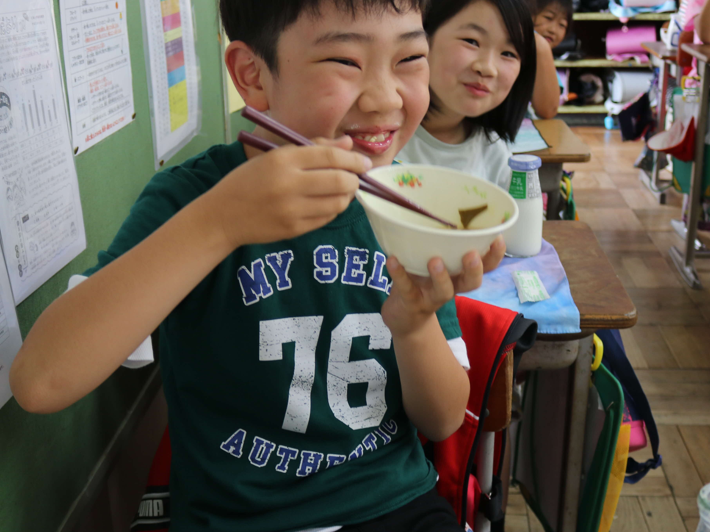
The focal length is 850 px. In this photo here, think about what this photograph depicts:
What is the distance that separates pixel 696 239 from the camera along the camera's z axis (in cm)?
410

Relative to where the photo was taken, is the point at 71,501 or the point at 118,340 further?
the point at 71,501

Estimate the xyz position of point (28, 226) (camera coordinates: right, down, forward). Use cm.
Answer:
(-41, -5, 107)

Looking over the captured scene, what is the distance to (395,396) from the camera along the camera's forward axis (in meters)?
1.10

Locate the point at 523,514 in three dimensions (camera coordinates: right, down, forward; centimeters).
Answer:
(44, 65, 222)

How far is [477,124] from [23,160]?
1317 mm

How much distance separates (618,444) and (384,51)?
0.98 meters

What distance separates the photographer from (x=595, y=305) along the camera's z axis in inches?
59.0

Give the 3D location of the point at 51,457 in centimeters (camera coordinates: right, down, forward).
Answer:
(-42, 27, 117)

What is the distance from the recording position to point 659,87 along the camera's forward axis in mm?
5149

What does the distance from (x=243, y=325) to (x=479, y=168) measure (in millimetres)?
1199

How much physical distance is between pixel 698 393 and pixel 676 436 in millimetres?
316

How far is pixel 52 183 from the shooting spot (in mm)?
1145

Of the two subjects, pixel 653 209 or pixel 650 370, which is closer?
pixel 650 370

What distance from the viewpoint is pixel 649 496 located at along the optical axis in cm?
229

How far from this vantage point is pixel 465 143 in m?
2.11

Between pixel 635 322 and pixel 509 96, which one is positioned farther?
pixel 509 96

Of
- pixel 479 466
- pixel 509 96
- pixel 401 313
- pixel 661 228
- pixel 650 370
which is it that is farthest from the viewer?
pixel 661 228

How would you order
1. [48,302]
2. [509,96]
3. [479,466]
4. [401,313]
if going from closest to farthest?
[401,313] → [48,302] → [479,466] → [509,96]

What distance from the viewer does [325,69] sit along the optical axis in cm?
96

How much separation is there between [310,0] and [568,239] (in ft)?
3.40

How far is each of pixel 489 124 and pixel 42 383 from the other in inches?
61.0

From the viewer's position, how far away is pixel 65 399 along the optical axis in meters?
0.82
